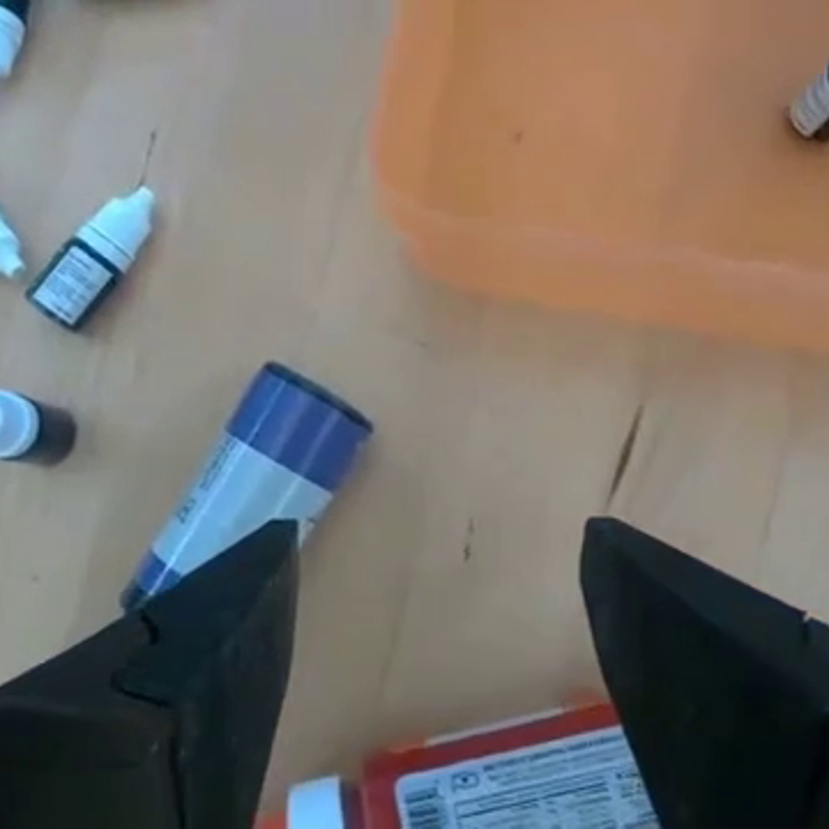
Is the red-and-white label near <496, 781> still farther away than 8 cm along the line the tool tip is pointing? Return a boolean.

False

up or down, tool frame, gripper line to the red-and-white label near <496, 781>, how far
Use cm.

down by 8.4

Before grasping the red-and-white label near <496, 781>, should you move the gripper right? Return a boolean.

True

